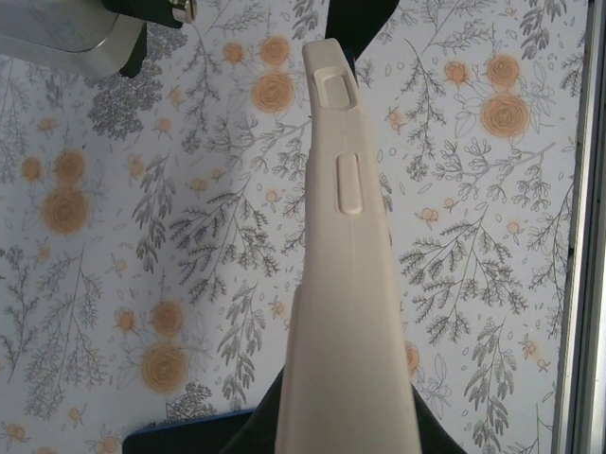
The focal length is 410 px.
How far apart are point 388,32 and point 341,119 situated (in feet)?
1.068

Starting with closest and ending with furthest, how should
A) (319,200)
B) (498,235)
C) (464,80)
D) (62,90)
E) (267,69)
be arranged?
(319,200), (498,235), (464,80), (267,69), (62,90)

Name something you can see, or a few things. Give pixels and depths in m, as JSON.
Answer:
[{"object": "cream phone case", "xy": [347, 285], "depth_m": 0.052}]

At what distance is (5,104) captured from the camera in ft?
1.375

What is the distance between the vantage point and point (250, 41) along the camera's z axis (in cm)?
38.3

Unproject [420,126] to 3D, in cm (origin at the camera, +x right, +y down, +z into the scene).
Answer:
(10.2, -8.7, 34.5)

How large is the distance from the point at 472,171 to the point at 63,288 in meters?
0.374

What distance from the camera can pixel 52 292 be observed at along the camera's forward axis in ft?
1.260

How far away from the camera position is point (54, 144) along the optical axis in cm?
40.4

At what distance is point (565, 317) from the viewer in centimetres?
30.5

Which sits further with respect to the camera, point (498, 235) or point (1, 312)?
point (1, 312)

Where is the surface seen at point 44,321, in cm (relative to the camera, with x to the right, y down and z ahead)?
(-23.0, 8.4, 38.2)

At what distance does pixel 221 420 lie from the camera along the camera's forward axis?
0.335 meters

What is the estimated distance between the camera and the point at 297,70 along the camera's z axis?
371mm

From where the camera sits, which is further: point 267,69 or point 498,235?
point 267,69

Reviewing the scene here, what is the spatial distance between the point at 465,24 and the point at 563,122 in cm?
12.1

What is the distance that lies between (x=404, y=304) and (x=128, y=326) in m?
0.239

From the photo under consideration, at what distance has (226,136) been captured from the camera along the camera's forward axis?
374mm
